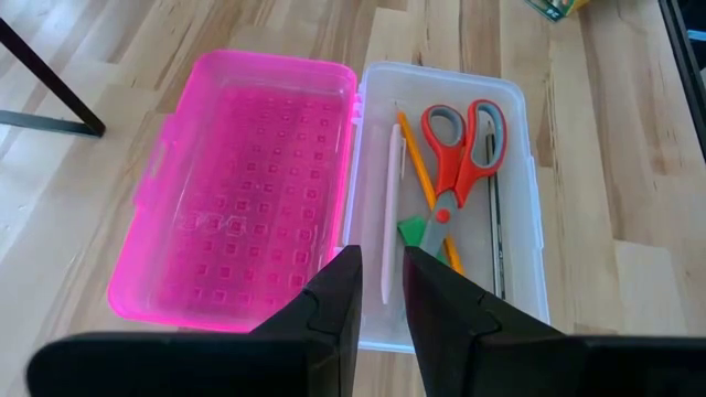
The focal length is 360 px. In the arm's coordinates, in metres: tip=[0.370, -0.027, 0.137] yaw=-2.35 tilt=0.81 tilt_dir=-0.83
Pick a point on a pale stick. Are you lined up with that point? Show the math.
Pale stick: pixel (391, 210)
Spot straight below the gripper: (360, 327)
Error right in the image ≈ 0.024 m
Error up in the image ≈ 0.085 m
Image right, in the arm's axes = (cos(yaw), sin(yaw)) = (cos(-2.35), sin(-2.35)) = (-0.703, -0.711)
Image up, in the arm's axes = (-sin(yaw), cos(yaw)) = (0.711, -0.703)
Move = error right * image right + error up * image up = 0.024 * (-0.703, -0.711) + 0.085 * (0.711, -0.703) = (0.044, -0.077) m
Goal = tip + move = (0.370, -0.027) + (0.044, -0.077) = (0.414, -0.104) m
Distance to move = sqrt(0.044^2 + (-0.077)^2) = 0.089 m
Lined up (within 0.02 m)? 0.089 >= 0.02, so no
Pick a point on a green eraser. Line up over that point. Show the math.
Green eraser: pixel (414, 229)
Spot straight below the gripper: (360, 327)
Error right in the image ≈ 0.040 m
Error up in the image ≈ 0.068 m
Image right, in the arm's axes = (cos(yaw), sin(yaw)) = (cos(-2.35), sin(-2.35)) = (-0.703, -0.711)
Image up, in the arm's axes = (-sin(yaw), cos(yaw)) = (0.711, -0.703)
Move = error right * image right + error up * image up = 0.040 * (-0.703, -0.711) + 0.068 * (0.711, -0.703) = (0.020, -0.076) m
Goal = tip + move = (0.370, -0.027) + (0.020, -0.076) = (0.390, -0.103) m
Distance to move = sqrt(0.020^2 + (-0.076)^2) = 0.079 m
Already lined up (within 0.02 m)? 0.079 >= 0.02, so no
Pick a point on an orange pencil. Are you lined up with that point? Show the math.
Orange pencil: pixel (418, 168)
Spot straight below the gripper: (360, 327)
Error right in the image ≈ 0.047 m
Error up in the image ≈ 0.119 m
Image right, in the arm's axes = (cos(yaw), sin(yaw)) = (cos(-2.35), sin(-2.35)) = (-0.703, -0.711)
Image up, in the arm's axes = (-sin(yaw), cos(yaw)) = (0.711, -0.703)
Move = error right * image right + error up * image up = 0.047 * (-0.703, -0.711) + 0.119 * (0.711, -0.703) = (0.052, -0.117) m
Goal = tip + move = (0.370, -0.027) + (0.052, -0.117) = (0.422, -0.144) m
Distance to move = sqrt(0.052^2 + (-0.117)^2) = 0.128 m
Lined up (within 0.02 m)? 0.128 >= 0.02, so no
